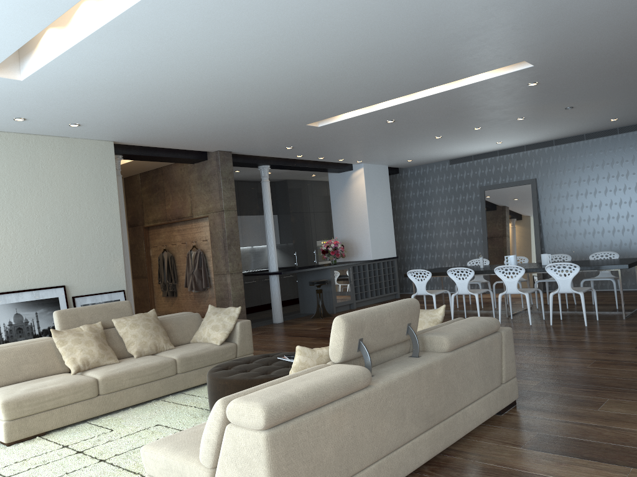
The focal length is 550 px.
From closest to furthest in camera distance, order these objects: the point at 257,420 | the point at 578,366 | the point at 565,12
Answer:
the point at 257,420 → the point at 565,12 → the point at 578,366

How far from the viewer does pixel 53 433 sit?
444cm

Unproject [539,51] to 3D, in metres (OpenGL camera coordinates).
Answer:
(2.12, 1.80, -5.28)

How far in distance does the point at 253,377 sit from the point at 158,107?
10.8ft

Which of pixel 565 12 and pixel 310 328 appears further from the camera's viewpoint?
pixel 310 328

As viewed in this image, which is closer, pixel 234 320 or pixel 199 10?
pixel 199 10

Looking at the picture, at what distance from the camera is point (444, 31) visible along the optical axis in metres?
4.54

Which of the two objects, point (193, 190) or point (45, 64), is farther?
point (193, 190)

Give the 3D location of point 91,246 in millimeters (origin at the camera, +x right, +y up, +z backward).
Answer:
(-2922, -100, -7089)

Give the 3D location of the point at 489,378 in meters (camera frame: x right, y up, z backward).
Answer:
(1.18, -0.97, -3.81)

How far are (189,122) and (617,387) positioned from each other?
5312 mm

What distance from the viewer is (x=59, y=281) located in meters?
6.75

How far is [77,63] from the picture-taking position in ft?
14.7

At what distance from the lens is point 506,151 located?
1149 centimetres

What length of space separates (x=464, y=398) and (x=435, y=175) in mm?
9584

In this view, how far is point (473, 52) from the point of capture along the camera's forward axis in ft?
16.9

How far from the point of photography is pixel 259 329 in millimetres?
9452

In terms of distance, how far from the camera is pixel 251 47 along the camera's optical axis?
4503mm

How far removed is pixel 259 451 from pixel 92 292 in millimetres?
5465

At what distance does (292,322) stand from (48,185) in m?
4.84

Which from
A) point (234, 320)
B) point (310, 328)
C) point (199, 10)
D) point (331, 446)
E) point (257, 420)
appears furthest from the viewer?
point (310, 328)

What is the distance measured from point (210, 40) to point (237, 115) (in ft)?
7.81

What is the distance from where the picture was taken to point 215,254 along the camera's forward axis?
895cm
